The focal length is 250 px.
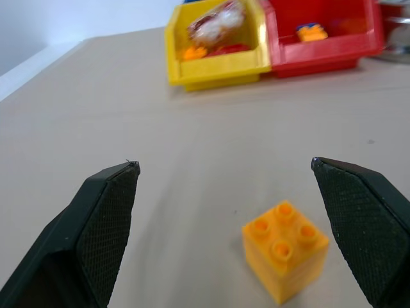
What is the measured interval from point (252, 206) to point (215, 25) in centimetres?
27.0

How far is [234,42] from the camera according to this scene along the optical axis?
36.3cm

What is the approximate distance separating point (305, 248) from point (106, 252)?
96 mm

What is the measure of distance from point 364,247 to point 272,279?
73 millimetres

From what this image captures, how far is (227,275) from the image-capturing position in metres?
0.15

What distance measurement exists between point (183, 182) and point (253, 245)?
9.7cm

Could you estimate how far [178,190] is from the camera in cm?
21.0

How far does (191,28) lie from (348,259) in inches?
13.91

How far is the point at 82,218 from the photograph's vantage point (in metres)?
0.06

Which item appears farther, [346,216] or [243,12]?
[243,12]

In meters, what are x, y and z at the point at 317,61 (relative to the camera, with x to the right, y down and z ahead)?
(0.133, -0.110, 0.295)

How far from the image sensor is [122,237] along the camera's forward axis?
3.20 inches

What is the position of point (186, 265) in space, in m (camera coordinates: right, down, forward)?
(-0.011, 0.069, 0.157)

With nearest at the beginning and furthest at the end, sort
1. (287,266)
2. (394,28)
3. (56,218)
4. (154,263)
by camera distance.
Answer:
(56,218)
(287,266)
(154,263)
(394,28)

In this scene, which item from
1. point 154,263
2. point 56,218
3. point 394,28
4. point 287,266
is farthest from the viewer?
point 394,28

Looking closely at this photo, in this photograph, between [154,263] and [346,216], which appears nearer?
[346,216]

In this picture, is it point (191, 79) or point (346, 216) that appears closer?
point (346, 216)

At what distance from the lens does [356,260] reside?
0.243 ft

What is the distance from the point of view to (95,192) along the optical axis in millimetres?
69

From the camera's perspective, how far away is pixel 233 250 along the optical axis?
16.0 cm

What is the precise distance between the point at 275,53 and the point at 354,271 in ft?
0.90

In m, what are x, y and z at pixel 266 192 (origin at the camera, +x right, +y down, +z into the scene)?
(0.048, 0.029, 0.194)

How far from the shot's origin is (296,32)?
1.239ft
